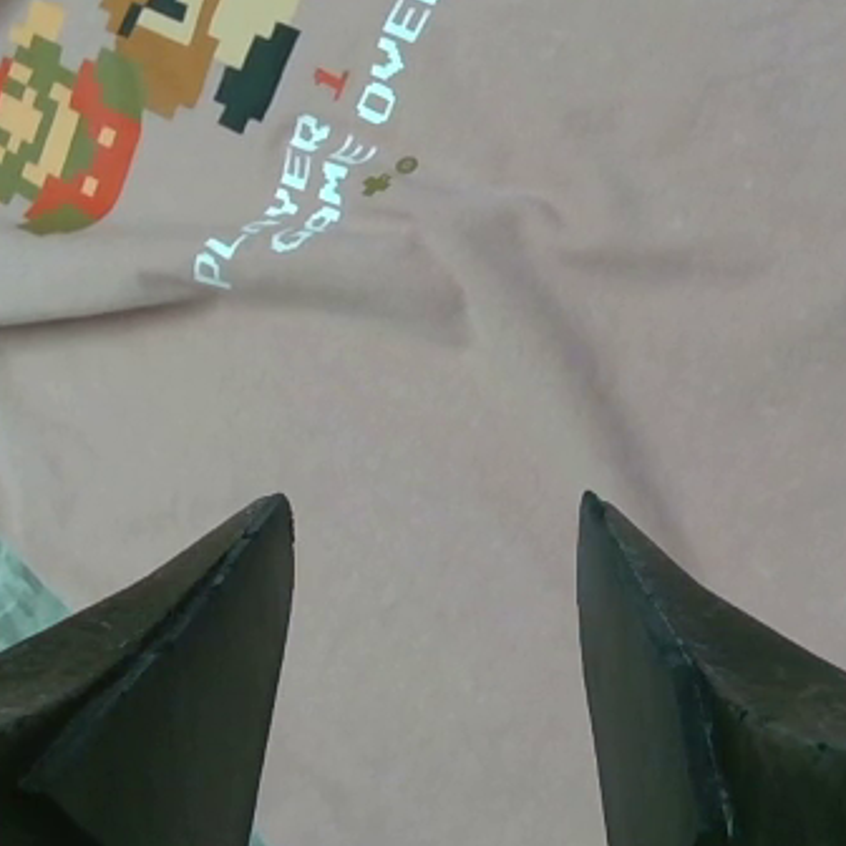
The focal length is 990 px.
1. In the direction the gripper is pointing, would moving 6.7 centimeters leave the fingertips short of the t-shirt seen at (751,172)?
Yes
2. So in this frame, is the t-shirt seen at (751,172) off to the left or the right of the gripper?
Right
